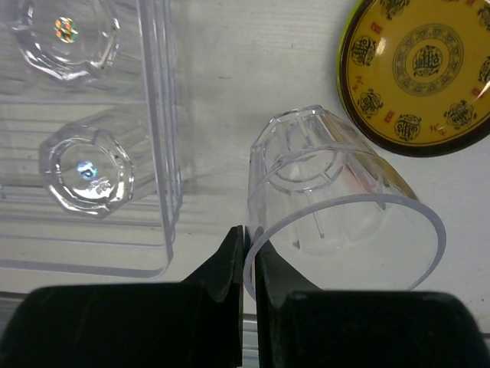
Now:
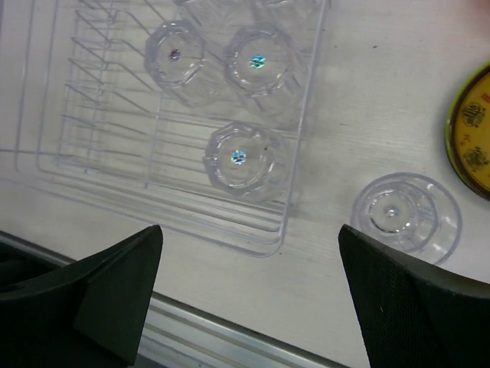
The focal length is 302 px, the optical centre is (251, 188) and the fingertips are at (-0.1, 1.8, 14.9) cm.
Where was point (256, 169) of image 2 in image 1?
[114, 181]
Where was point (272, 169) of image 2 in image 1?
[134, 177]
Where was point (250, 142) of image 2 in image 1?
[96, 148]
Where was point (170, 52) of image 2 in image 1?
out of view
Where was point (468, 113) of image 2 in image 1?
[359, 50]
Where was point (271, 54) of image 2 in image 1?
[78, 10]
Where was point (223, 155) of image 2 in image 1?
[66, 171]
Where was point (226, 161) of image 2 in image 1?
[72, 177]
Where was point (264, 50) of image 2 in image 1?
[65, 7]
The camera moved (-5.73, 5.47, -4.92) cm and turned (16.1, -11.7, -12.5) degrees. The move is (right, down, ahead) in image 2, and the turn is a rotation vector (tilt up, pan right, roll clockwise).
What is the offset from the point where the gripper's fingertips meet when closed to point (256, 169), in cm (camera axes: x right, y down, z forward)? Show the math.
In image 1: (114, 181)
Lens distortion: small
With the camera's turn undone = (114, 181) rotated by (-16.1, 11.7, 12.5) degrees = (176, 243)
Shift in x = 176 − 256 = -80 px
Pixels from centre = 176 − 251 = -75 px
Depth = (focal length × move right − pixels from centre × move ahead) ÷ shift = (302 × (-5.73) − (-75) × (-4.92)) ÷ (-80) = (-1730.46 − 369) ÷ (-80) = -2099.46 ÷ (-80) = 26.2 cm
Right of the camera = (x − centre x) × depth ÷ focal length = (256 − 251) × 26.2 ÷ 302 = 0.4 cm
Down from the camera = (y − centre y) × depth ÷ focal length = (169 − 188) × 26.2 ÷ 302 = -1.6 cm
Offset = (right, down, depth) − fingertips = (0.4, -1.6, 26.2) − (-0.1, 1.8, 14.9) = (0.5, -3.4, 11.3) cm
Is that point where the fingertips would close? no
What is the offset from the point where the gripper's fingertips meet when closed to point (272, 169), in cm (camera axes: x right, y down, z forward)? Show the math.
In image 1: (134, 177)
Lens distortion: small
With the camera's turn undone = (134, 177) rotated by (-16.1, 11.7, 12.5) degrees = (195, 243)
Shift in x = 195 − 272 = -77 px
Pixels from centre = 195 − 251 = -56 px
Depth = (focal length × move right − pixels from centre × move ahead) ÷ shift = (302 × (-5.73) − (-56) × (-4.92)) ÷ (-77) = (-1730.46 − 275.52) ÷ (-77) = -2005.98 ÷ (-77) = 26.1 cm
Right of the camera = (x − centre x) × depth ÷ focal length = (272 − 251) × 26.1 ÷ 302 = 1.8 cm
Down from the camera = (y − centre y) × depth ÷ focal length = (169 − 188) × 26.1 ÷ 302 = -1.6 cm
Offset = (right, down, depth) − fingertips = (1.8, -1.6, 26.1) − (-0.1, 1.8, 14.9) = (1.9, -3.4, 11.2) cm
Is that point where the fingertips would close? no
